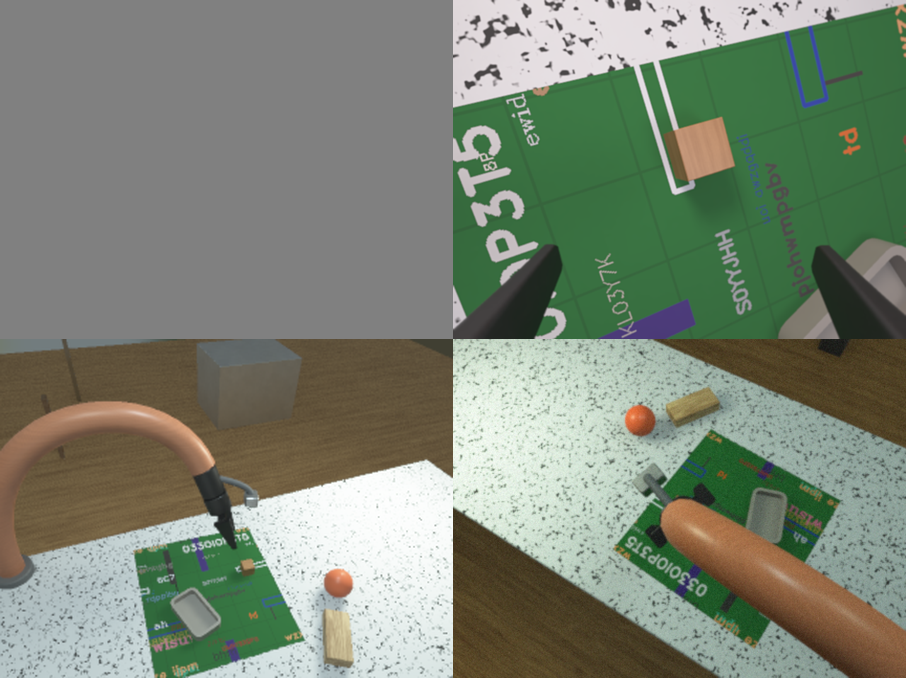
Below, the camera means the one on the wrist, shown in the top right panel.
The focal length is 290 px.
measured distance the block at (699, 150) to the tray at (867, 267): 0.147 m
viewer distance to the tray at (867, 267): 0.200 m
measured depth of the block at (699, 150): 0.155 m
